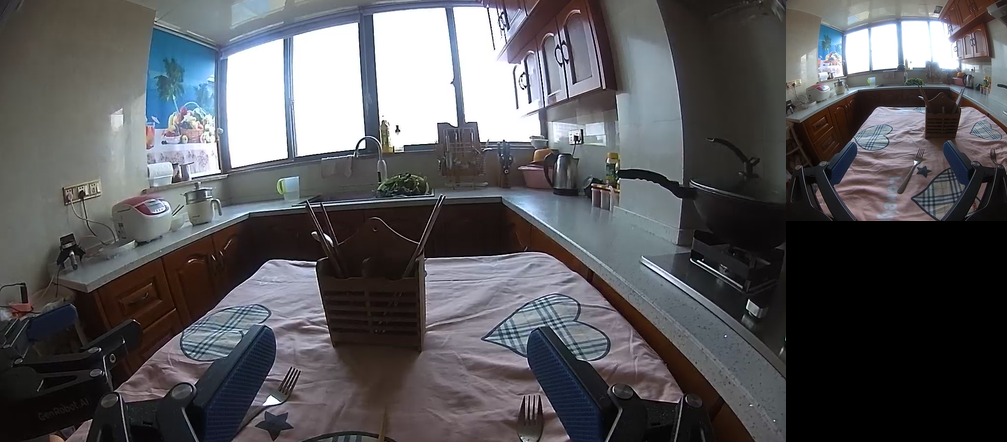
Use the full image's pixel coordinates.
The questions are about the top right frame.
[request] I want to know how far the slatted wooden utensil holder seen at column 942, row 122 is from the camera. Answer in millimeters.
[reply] 387
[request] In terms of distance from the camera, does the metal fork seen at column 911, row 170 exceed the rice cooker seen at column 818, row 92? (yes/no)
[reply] No.
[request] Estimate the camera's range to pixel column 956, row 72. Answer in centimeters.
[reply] 172.6
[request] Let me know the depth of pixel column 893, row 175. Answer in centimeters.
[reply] 26.1
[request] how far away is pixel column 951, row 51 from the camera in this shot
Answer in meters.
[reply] 1.610
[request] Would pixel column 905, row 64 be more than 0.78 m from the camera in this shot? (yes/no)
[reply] Yes.
